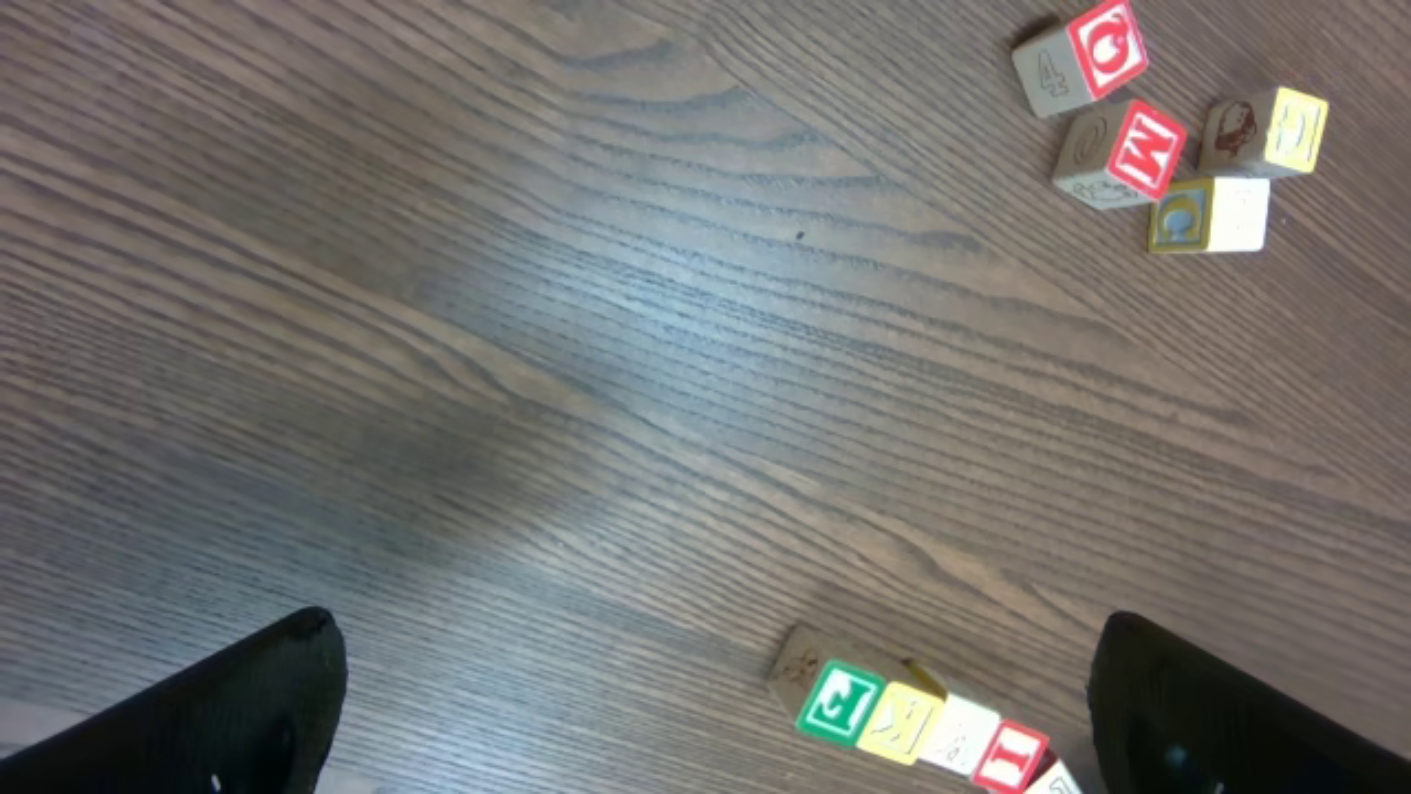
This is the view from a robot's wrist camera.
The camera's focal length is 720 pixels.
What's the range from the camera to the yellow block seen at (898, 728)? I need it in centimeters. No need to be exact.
roughly 28 cm
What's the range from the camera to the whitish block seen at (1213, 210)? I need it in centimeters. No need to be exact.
roughly 29 cm
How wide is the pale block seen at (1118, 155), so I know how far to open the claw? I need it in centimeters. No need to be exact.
roughly 4 cm
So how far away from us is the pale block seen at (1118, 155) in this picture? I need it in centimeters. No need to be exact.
roughly 27 cm
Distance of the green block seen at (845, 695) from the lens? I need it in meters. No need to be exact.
roughly 0.27 m
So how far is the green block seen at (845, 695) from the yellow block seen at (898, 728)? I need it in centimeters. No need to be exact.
roughly 3 cm
